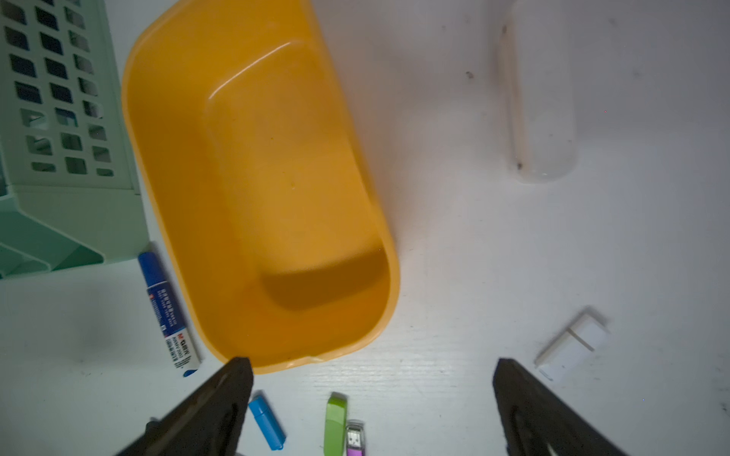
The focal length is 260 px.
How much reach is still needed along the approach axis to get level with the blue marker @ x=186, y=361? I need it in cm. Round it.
~12 centimetres
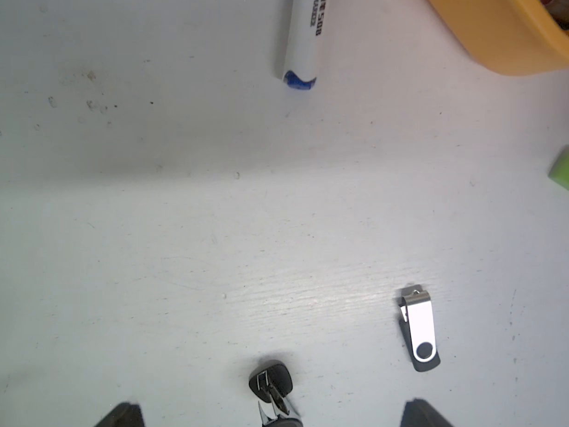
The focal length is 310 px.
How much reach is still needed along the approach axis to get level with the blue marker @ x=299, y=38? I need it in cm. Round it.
~13 centimetres
